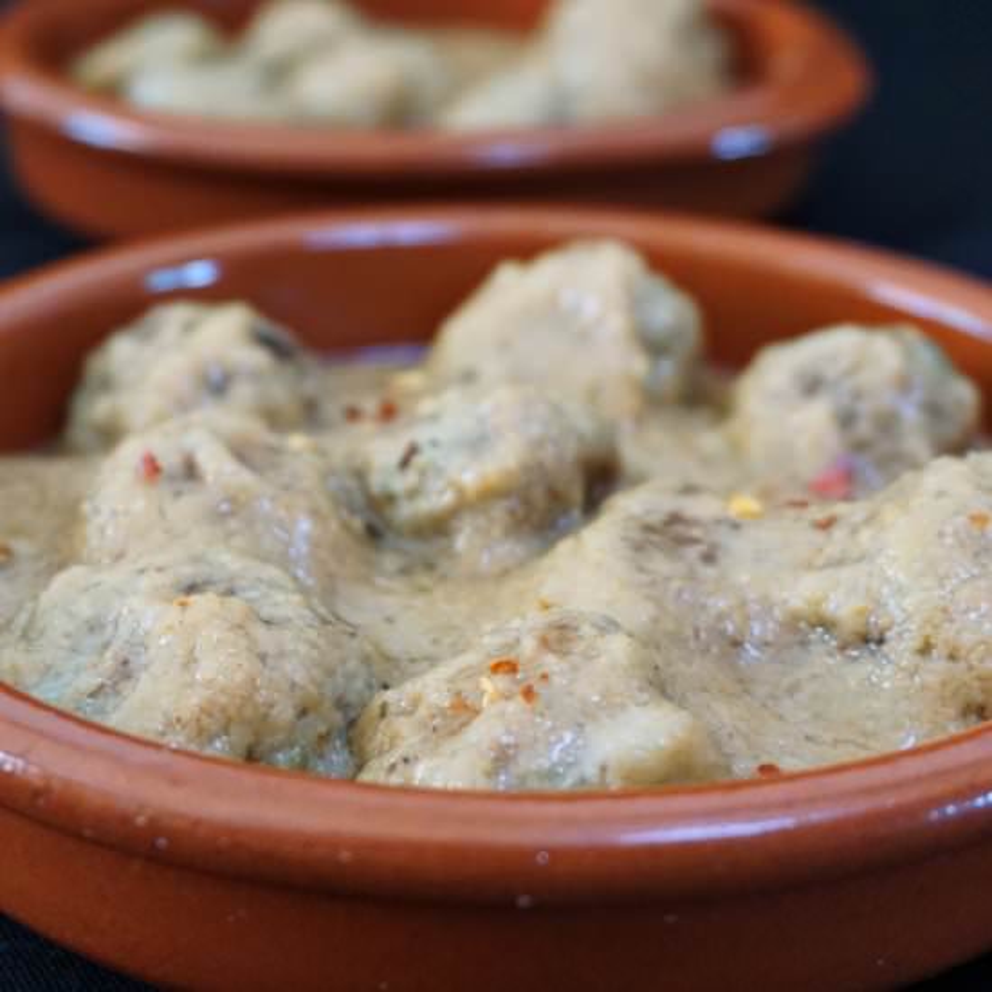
### The meatball at (536, 716), length end to end? No need to be exact. Tell me briefly.
Roughly 38mm at its longest.

